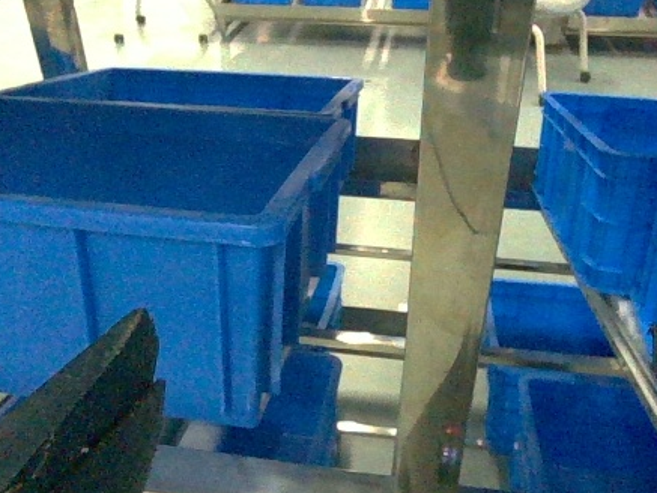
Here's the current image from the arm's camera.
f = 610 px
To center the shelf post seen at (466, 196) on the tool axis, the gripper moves 1.5 inches right and 2.5 inches down.
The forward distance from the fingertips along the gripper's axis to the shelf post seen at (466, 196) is 5.9 inches.
